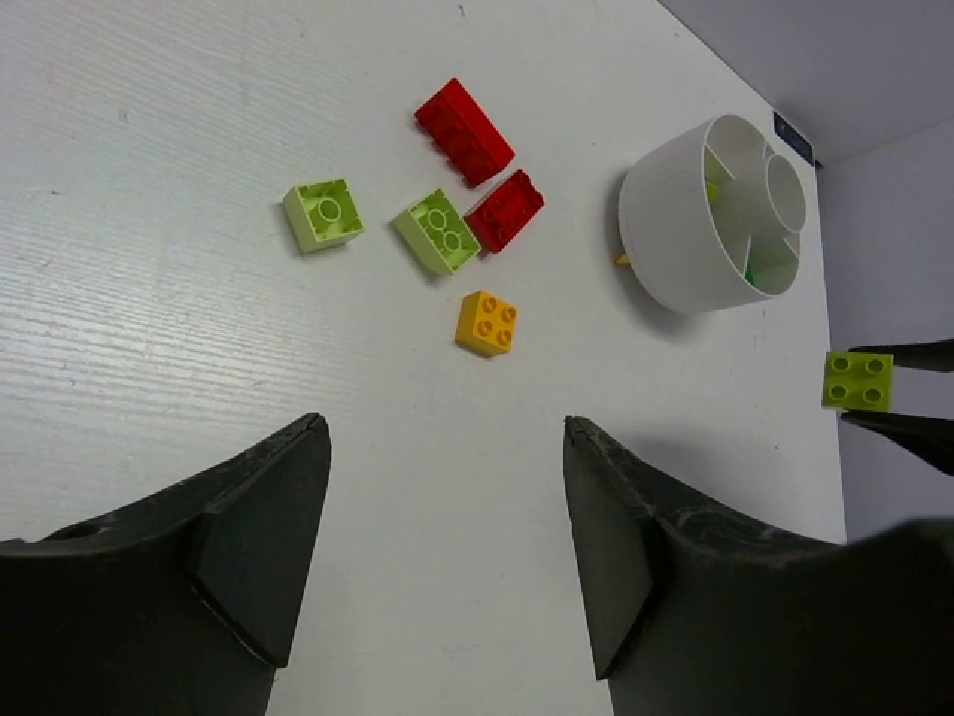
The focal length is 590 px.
**Question:** To make space for a caption beside the green brick at pixel [859, 379], away from the yellow-orange lego at pixel [488, 319], should the image be padded on the right or left edge?
(a) right
(b) left
**Answer:** a

**Question:** Treating the picture as a map oriented with south at the top, which is further south: the yellow-green lego at pixel [319, 209] or the yellow-orange lego at pixel [488, 319]?
(a) the yellow-green lego
(b) the yellow-orange lego
**Answer:** a

**Question:** Which is nearer to bumping into the top border of the picture: the yellow-green lego at pixel [319, 209] or the green brick at pixel [859, 379]?
(a) the green brick
(b) the yellow-green lego
**Answer:** b

**Question:** If the gripper must move away from the yellow-green lego at pixel [319, 209], should it shift left or right in this view?
(a) left
(b) right
**Answer:** b

**Question:** To slide the green brick at pixel [859, 379] away from the yellow-green lego at pixel [319, 209], which way do I push it, right or left, from the camera's view?
(a) right
(b) left
**Answer:** a

